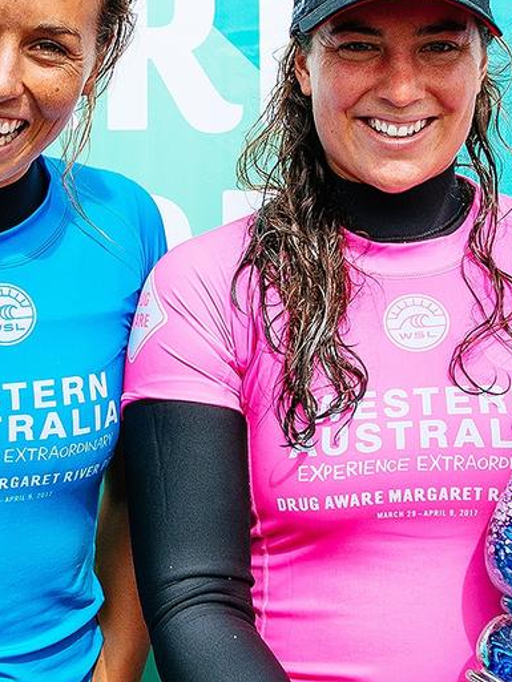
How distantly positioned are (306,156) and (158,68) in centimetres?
65

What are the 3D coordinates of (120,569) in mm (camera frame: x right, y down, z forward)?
(-205, 346, 1554)

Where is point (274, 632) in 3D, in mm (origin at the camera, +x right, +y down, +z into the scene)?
(23, 359, 1277)

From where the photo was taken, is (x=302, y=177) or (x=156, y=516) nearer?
(x=156, y=516)

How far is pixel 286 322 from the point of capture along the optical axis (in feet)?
4.22

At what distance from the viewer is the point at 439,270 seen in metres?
1.34

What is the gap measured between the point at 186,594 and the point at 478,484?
37cm

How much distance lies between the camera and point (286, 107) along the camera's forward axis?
1.48 metres

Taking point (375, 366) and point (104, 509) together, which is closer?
point (375, 366)

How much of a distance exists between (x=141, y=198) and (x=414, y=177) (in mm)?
493

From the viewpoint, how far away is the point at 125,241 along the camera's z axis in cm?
153

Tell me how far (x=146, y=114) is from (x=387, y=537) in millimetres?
1073

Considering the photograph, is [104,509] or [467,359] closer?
[467,359]

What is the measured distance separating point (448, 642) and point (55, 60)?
0.89 meters

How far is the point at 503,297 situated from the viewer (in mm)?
1303

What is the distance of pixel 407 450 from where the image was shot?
1228 mm

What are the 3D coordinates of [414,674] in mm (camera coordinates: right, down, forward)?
(186, 392, 1222)

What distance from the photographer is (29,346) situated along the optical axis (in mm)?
1362

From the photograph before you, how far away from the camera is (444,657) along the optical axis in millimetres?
1229

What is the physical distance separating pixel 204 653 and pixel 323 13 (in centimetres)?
76

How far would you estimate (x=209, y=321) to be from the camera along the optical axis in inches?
50.0
